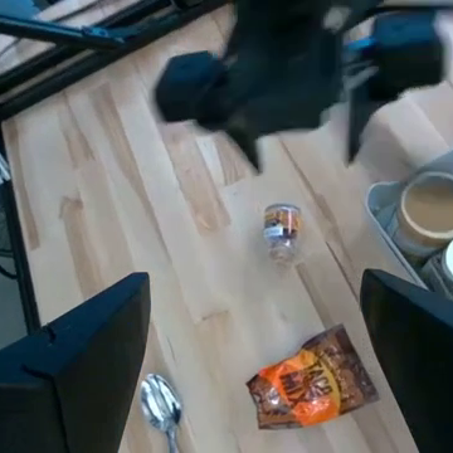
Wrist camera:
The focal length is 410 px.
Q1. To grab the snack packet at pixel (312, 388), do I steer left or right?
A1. In the photo, the snack packet at pixel (312, 388) is found to the right of the gripper.

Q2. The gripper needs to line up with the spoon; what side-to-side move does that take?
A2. The horizontal offset in the image from the tool tip to the spoon is 7.9 cm left.

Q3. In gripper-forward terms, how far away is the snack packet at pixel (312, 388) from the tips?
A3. To be level with the snack packet at pixel (312, 388), the gripper must still advance 22.7 cm.

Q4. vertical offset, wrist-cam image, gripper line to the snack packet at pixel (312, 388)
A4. For the arm to point straight at the snack packet at pixel (312, 388), its up/down shift in the gripper's own frame is 24.1 cm down.

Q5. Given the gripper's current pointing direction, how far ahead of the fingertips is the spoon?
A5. The approach-axis offset between the TCP and the spoon is 24.1 cm.

